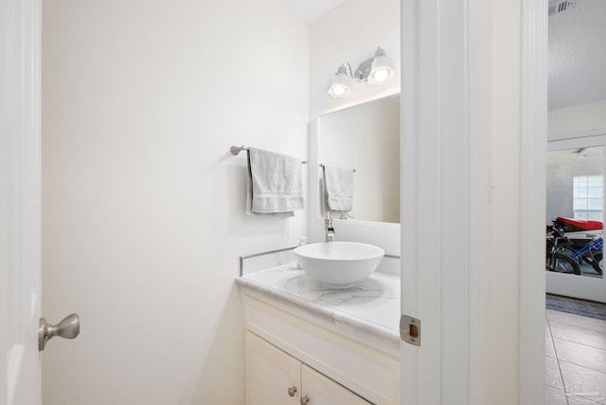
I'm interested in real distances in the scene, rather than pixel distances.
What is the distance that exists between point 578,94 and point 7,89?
15.0 ft

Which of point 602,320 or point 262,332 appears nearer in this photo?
point 262,332

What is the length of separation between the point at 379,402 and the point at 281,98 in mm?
1609

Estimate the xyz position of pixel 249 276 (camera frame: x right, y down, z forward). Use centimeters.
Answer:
(-29, 40, 137)

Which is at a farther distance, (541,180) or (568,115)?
(568,115)

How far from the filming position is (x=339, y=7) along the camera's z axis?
164 centimetres

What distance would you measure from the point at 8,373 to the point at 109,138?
924mm

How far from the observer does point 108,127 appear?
96 centimetres

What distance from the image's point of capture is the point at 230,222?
1.35 m

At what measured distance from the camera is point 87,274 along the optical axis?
920 mm

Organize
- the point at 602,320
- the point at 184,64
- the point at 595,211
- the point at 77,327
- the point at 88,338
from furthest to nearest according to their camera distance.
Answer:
the point at 595,211 → the point at 602,320 → the point at 184,64 → the point at 88,338 → the point at 77,327

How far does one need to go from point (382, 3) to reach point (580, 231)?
3980 mm

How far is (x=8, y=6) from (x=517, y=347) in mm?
1181

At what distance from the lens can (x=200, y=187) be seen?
122cm

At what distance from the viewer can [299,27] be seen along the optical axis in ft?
5.80

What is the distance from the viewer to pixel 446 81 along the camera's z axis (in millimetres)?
497

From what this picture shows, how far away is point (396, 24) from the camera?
1394 millimetres

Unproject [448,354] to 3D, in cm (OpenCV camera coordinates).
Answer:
(29, 30, 50)

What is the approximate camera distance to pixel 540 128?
2.25 feet

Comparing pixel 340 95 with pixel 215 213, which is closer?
pixel 215 213

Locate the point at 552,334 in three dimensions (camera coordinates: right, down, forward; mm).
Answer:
(2344, 1236, 2365)

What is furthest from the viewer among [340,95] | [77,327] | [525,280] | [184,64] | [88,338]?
[340,95]

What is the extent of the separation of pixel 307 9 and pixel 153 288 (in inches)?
74.4
